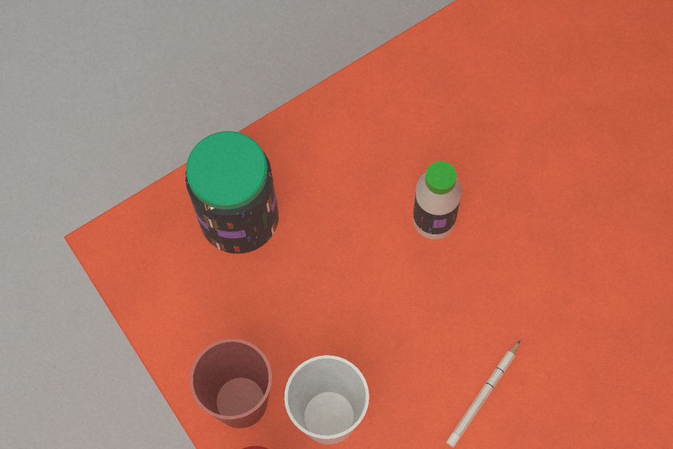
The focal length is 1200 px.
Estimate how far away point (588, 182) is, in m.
1.292
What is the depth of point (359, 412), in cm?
115.6
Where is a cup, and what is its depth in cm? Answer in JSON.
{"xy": [232, 382], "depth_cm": 121.7}
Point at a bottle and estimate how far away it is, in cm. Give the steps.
Location: (437, 200)
Edge pixels: (415, 196), (459, 203)
Apparent size = sqrt((459 - 415)^2 + (203 - 196)^2) = 45 px
Actual size: about 4.5 cm
Depth = focal length * actual size / apparent size = 1200 * 4.5 / 45 = 120.0 cm
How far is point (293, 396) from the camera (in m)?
1.146
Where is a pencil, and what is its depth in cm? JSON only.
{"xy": [482, 396], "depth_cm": 120.2}
